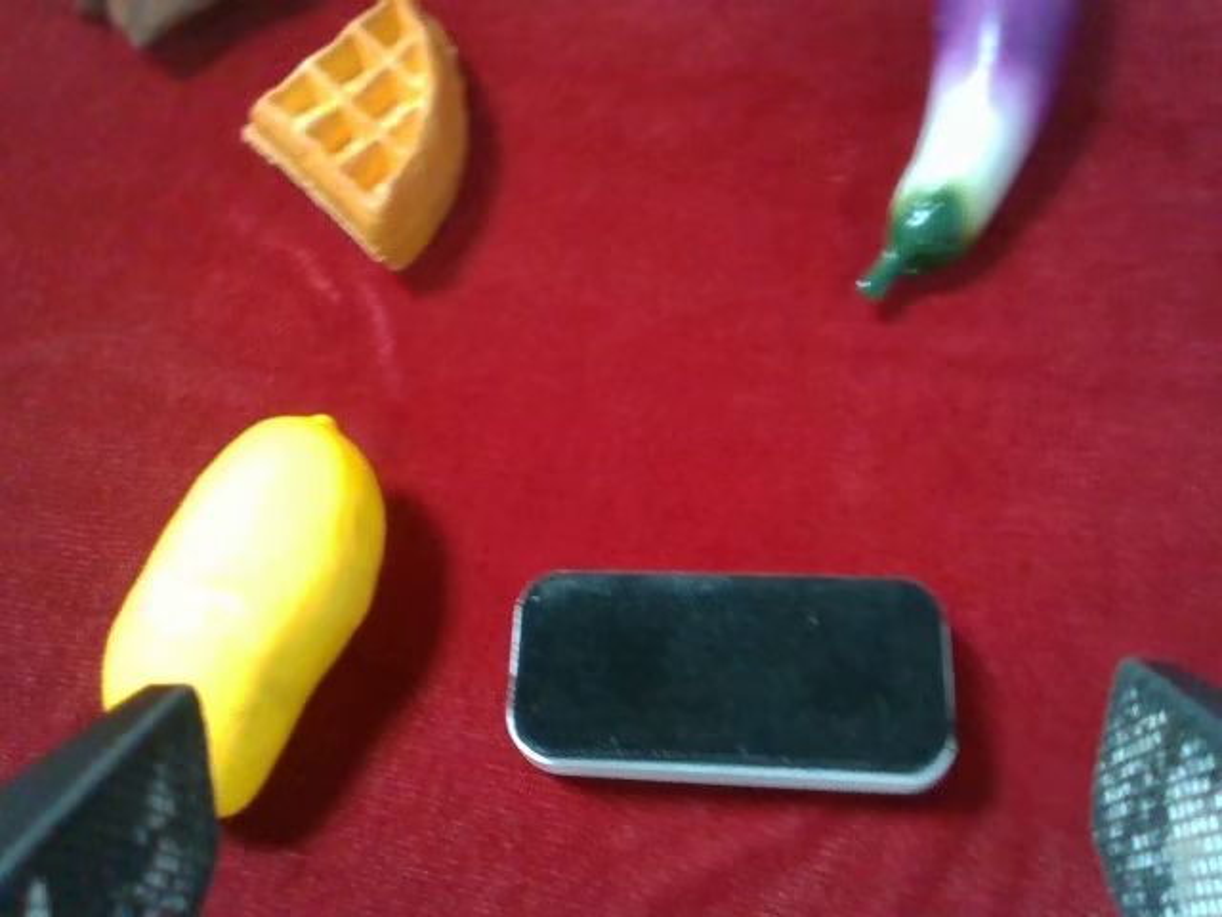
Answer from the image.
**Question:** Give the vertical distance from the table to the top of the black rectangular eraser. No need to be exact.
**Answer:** ~3 cm

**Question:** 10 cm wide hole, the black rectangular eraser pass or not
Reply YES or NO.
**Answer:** YES

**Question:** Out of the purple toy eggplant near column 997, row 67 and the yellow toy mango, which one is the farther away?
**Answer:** the purple toy eggplant

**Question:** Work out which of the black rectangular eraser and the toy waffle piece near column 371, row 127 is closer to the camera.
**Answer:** the black rectangular eraser

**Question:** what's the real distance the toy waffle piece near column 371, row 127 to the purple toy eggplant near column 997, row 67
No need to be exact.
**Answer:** ~22 cm

